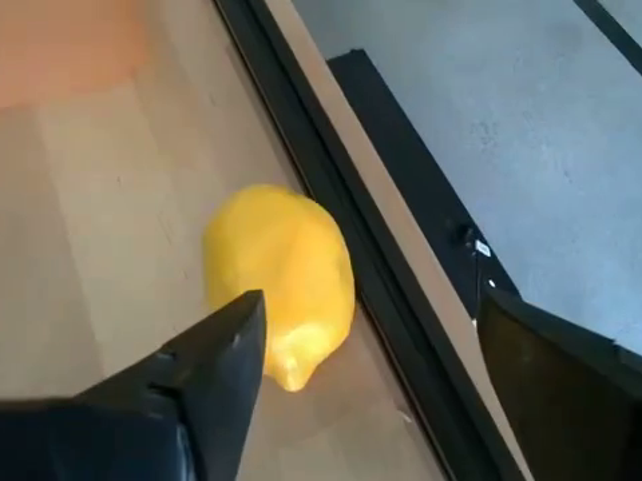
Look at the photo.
(1) I want to know how far pixel column 179, row 454 is from pixel column 397, row 68.
A: 5.708 meters B: 2.741 meters C: 1.316 meters D: 0.632 meters
Solution: C
(2) Verify: pixel column 607, row 421 has smaller depth from the camera than pixel column 114, row 126.
A: No B: Yes
Solution: B
(3) How far back from the lens is pixel column 238, row 322?
A: 0.086 meters B: 0.049 meters C: 0.263 meters D: 0.151 meters
Solution: A
